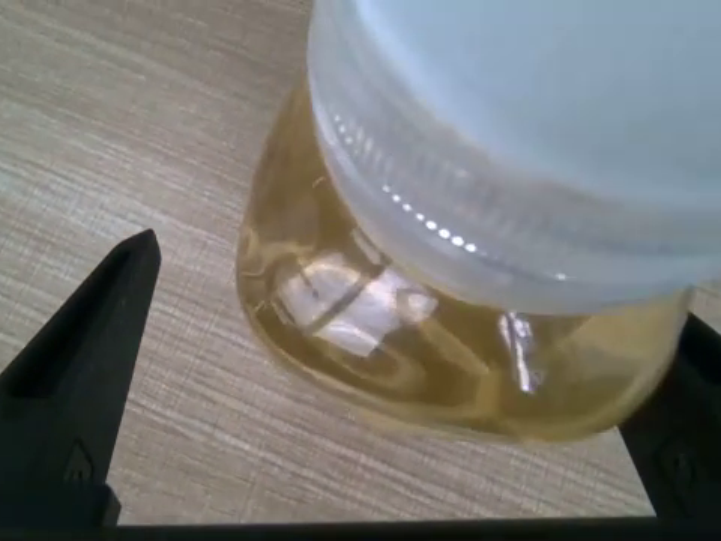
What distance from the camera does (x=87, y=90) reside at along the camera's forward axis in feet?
0.727

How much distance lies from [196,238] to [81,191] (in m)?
0.057

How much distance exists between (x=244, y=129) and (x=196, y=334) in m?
0.098

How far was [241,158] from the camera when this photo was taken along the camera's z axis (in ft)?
0.727

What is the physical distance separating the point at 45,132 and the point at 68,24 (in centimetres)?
6.2

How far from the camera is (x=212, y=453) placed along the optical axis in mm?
188

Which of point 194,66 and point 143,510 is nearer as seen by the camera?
point 143,510

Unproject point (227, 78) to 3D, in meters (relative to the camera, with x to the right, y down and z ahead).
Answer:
(-0.065, -0.093, 0.233)

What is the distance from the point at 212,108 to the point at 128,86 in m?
0.043

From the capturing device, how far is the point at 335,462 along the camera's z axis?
7.63 inches

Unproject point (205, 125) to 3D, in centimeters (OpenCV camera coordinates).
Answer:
(-7.3, -6.8, 22.4)

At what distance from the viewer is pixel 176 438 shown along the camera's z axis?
188 mm

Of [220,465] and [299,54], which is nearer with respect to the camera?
[220,465]

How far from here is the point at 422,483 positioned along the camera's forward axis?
0.643ft

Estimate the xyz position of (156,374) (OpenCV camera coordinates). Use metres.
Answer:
(-0.083, 0.043, 0.192)

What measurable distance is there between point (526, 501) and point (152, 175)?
0.686ft

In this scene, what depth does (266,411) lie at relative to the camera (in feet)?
0.639

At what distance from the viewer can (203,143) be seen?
22.2 centimetres

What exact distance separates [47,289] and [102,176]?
0.056 metres

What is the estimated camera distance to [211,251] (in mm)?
208

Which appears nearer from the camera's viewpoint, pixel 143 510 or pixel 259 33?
pixel 143 510
